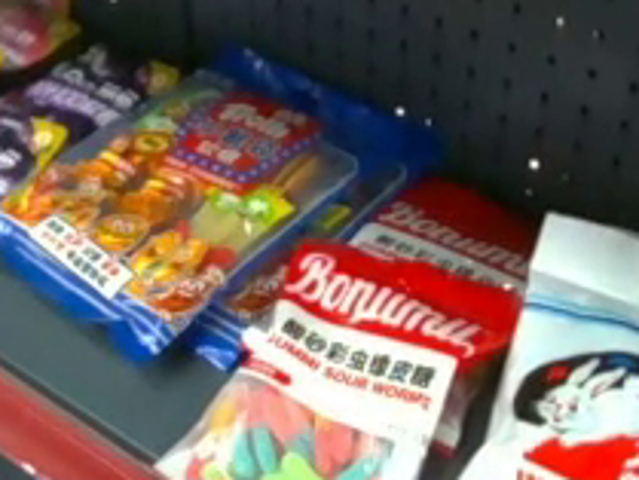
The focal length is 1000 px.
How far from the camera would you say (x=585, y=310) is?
0.495 metres

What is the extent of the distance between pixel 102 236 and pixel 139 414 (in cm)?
11.2

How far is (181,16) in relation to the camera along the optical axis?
750mm

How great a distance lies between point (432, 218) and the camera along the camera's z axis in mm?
617

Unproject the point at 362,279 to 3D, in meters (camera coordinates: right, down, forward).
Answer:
(0.021, 0.022, 0.519)

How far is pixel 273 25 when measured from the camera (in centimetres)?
70.1

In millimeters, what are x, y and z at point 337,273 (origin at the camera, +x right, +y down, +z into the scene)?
(9, 19, 525)

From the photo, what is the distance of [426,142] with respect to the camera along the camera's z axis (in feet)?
2.159

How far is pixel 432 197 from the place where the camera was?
0.639 metres

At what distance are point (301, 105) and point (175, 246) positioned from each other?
16.1 cm

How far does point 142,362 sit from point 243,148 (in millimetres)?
168

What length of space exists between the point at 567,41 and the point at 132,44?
37.0 cm

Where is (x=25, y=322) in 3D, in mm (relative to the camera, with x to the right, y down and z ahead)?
(-165, 47, 550)

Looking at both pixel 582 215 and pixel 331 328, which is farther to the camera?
pixel 582 215

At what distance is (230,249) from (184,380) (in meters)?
0.082

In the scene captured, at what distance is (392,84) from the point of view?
66.4 cm

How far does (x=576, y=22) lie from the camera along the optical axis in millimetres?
563

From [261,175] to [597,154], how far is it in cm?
20.1

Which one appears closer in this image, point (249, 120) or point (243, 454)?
point (243, 454)

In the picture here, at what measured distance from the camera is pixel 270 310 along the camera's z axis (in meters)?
0.527
